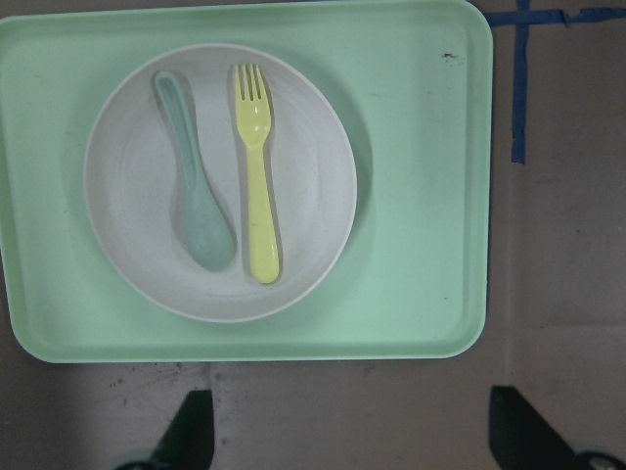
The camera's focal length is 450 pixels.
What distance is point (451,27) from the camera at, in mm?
327 mm from the camera.

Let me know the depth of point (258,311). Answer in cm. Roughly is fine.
Roughly 36 cm.

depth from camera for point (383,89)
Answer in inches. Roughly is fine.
The camera is 13 in from point (383,89).

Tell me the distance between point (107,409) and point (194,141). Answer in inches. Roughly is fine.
~9 in

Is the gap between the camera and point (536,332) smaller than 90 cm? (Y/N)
Y

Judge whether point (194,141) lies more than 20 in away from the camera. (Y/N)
N

